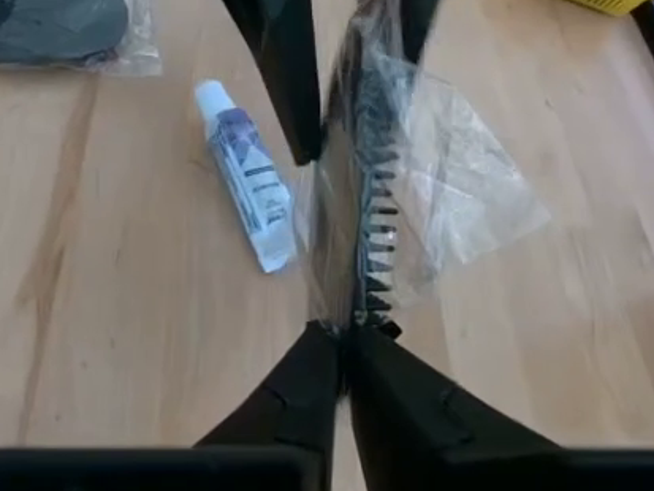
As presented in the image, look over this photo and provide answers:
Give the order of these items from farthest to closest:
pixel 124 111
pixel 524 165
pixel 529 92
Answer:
1. pixel 529 92
2. pixel 524 165
3. pixel 124 111

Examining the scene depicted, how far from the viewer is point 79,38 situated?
0.25 meters

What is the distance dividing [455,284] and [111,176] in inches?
7.38

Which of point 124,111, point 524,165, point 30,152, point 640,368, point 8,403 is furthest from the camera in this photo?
point 524,165

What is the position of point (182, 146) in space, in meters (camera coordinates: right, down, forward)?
(-0.074, -0.050, 0.257)

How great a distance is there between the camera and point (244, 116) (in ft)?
0.83

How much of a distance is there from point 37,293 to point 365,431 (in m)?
0.16

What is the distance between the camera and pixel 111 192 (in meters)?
0.23

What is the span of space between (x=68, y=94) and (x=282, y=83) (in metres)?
0.17

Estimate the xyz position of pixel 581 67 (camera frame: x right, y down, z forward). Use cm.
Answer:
(22.0, -15.5, 46.6)

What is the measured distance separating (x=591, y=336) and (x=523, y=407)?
78 millimetres

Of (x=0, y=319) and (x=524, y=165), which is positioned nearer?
(x=0, y=319)

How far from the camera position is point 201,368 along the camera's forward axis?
0.689ft

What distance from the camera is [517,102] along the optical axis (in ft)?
1.31

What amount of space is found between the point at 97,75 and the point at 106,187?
68mm

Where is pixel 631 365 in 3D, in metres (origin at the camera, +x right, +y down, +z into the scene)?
(0.179, 0.071, 0.317)

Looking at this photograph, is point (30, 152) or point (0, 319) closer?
point (0, 319)

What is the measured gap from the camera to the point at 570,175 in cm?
38.4

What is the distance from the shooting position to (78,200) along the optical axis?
0.22 metres

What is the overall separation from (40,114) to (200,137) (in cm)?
7.6

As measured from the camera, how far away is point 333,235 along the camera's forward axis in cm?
11.4

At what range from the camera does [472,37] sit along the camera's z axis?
41.8 centimetres

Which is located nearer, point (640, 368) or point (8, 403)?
point (8, 403)
